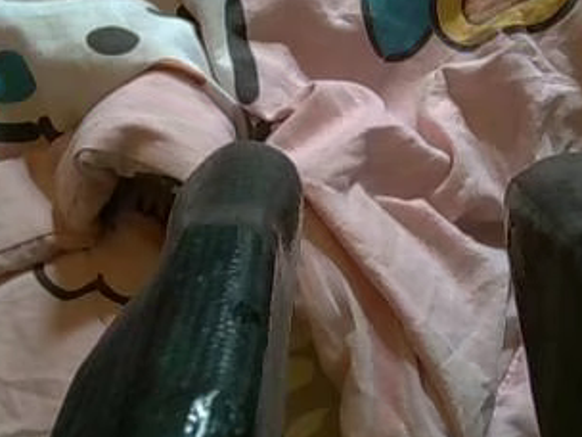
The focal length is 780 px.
camera distance: the spot at x=190, y=186 less than the spot at x=2, y=204?
(A) Yes
(B) No
Answer:
A
Depth-wise, which is further back, the spot at x=85, y=384 or the spot at x=41, y=100?
(A) the spot at x=85, y=384
(B) the spot at x=41, y=100
Answer:
B
depth from camera for the spot at x=44, y=89
(A) 0.138 meters
(B) 0.295 meters
Answer:
B
Please determine how far apart the spot at x=190, y=186 and the spot at x=85, y=384 are.
(A) 0.030 meters
(B) 0.014 meters
(C) 0.007 meters
(D) 0.003 meters
Answer:
A
From the viewpoint of this shot, is the spot at x=2, y=290 under 0.6 meters away?
(A) Yes
(B) No
Answer:
A
how far is the spot at x=2, y=290 from the spot at x=41, y=100 in real life
(A) 0.037 meters
(B) 0.072 meters
(C) 0.019 meters
(D) 0.141 meters
Answer:
B
How far is the spot at x=58, y=336 from where the picture was taken?
(A) 0.605 meters
(B) 0.277 meters
Answer:
B
